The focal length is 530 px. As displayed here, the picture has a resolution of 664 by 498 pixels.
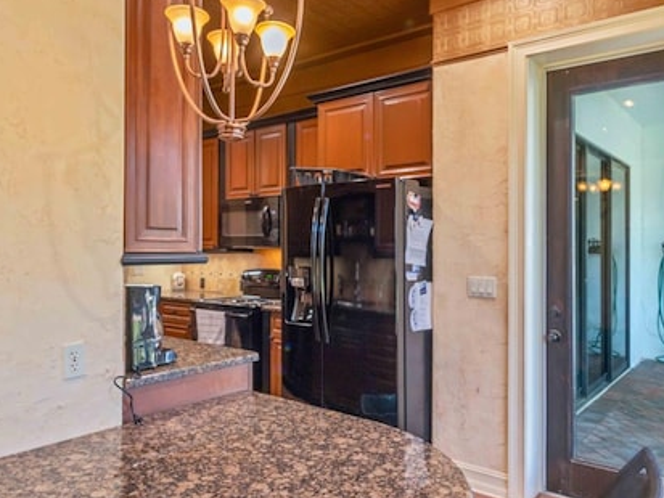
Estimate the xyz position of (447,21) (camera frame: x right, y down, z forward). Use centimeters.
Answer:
(67, -132, 311)

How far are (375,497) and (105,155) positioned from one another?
132cm

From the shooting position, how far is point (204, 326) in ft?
14.4

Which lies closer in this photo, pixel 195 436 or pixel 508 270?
pixel 195 436

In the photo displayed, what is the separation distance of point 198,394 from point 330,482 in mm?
909

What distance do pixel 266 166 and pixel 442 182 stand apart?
2.01 m

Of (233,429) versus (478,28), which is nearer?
(233,429)

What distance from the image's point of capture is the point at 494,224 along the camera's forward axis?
2.90 metres

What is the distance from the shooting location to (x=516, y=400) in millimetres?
2805

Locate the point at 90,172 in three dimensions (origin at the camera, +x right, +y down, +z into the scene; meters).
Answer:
(-0.77, -0.24, 1.69)

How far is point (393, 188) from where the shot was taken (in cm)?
295

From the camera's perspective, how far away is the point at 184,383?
1975mm

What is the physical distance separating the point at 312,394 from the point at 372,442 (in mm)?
1890

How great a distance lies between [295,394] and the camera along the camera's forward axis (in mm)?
3527

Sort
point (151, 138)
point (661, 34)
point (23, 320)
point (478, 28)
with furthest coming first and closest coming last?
1. point (478, 28)
2. point (661, 34)
3. point (151, 138)
4. point (23, 320)

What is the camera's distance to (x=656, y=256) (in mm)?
2705

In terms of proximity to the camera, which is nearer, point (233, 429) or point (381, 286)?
point (233, 429)

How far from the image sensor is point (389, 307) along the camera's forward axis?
9.77 ft

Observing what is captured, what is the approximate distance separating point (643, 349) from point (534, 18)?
1826 millimetres

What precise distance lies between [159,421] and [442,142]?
2168 mm

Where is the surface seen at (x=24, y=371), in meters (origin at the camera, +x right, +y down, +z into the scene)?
(-0.90, 0.36, 1.54)

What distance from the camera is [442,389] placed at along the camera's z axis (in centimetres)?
309

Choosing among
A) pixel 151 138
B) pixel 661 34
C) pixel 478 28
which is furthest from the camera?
pixel 478 28
